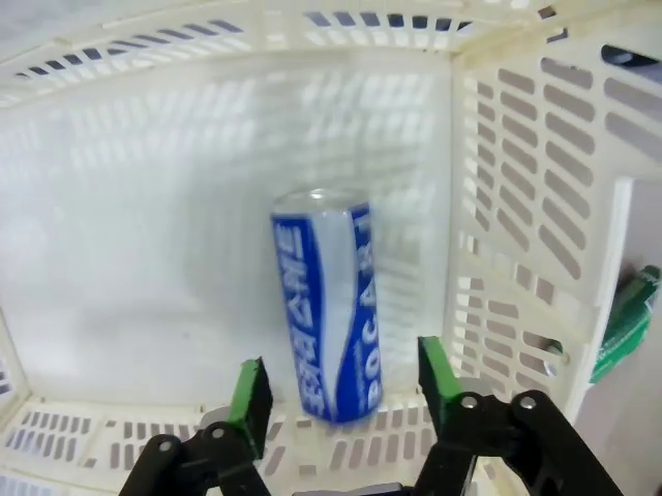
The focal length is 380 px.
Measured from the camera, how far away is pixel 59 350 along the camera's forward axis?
0.760 ft

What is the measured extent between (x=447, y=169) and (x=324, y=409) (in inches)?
6.44

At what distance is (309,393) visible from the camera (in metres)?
0.212

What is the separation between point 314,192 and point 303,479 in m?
0.170

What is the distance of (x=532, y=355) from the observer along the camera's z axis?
15.4 cm

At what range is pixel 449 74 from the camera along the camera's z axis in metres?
0.203

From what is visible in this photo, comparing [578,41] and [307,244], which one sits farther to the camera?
[307,244]

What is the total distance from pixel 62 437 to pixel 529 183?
33.8cm

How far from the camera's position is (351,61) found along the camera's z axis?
196 millimetres

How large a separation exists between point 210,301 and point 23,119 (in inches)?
7.31

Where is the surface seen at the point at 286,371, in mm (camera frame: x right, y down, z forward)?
(-32, 81, 251)

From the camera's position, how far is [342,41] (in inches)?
7.02

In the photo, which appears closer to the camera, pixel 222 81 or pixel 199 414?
pixel 222 81

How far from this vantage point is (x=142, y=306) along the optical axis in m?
0.228

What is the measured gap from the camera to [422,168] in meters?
0.221

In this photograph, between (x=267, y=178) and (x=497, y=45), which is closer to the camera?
(x=497, y=45)

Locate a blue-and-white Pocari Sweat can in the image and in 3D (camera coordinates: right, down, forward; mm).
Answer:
(326,300), at (-3, 23, 188)

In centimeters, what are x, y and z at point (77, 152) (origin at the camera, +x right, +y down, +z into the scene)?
(-16.2, -6.5, 19.4)
